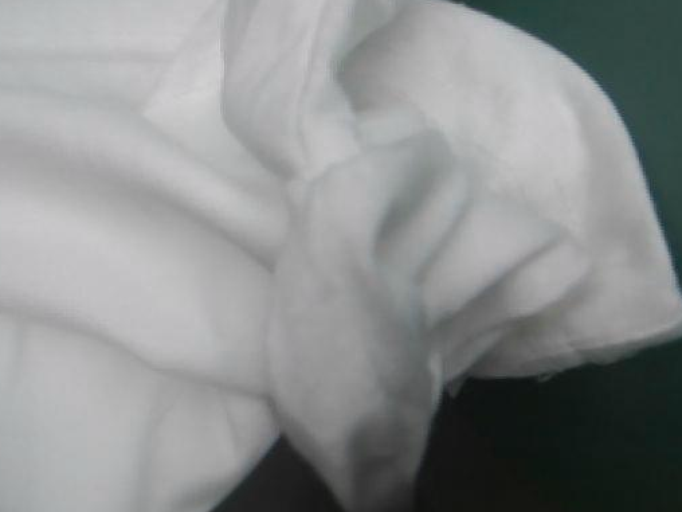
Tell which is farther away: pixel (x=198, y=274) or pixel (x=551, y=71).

Pixel (x=198, y=274) is farther.

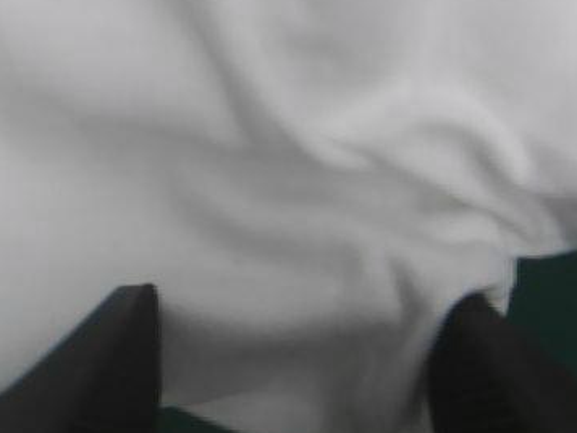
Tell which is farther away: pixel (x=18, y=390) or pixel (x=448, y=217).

Pixel (x=448, y=217) is farther.

